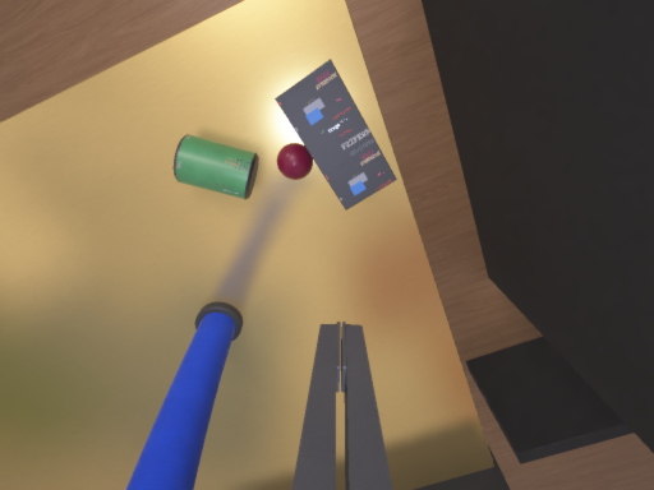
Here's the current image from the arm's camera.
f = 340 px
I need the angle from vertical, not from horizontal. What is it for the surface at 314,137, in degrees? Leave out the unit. 90
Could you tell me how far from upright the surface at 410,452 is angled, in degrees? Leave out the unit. 90
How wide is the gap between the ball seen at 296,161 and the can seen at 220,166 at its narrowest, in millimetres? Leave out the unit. 28
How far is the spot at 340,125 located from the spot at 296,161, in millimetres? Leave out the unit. 186
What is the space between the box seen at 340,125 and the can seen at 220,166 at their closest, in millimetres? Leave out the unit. 87
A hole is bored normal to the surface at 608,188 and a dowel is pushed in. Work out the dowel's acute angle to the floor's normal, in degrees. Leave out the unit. 90
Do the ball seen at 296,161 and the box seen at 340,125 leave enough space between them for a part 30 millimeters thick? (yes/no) No.
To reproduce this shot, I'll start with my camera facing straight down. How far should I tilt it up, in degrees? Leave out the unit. 24
